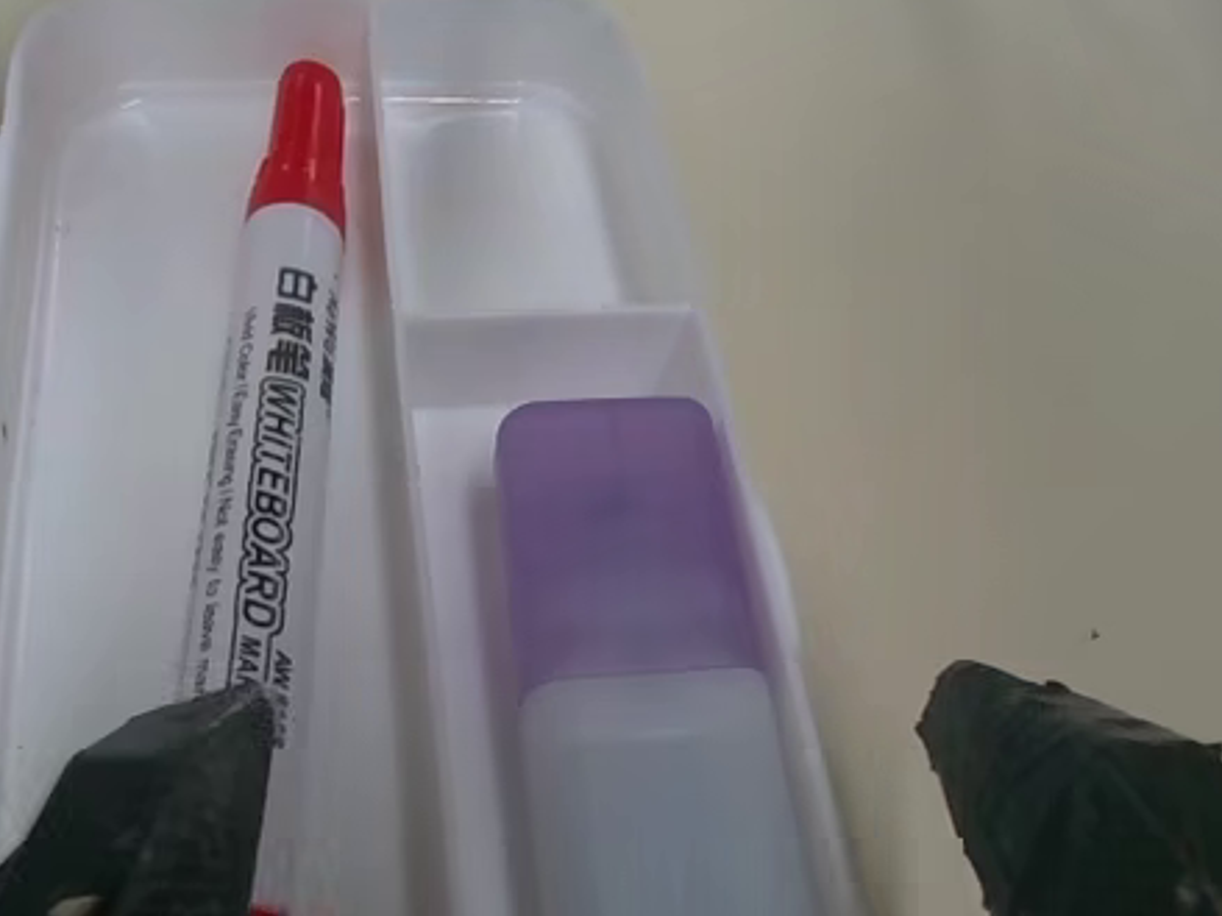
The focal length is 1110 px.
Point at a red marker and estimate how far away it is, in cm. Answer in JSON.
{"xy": [274, 427], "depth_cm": 13.2}
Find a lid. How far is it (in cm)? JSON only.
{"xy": [624, 572], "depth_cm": 12.2}
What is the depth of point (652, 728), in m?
0.117
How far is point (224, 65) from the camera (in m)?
0.173
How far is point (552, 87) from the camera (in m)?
0.183
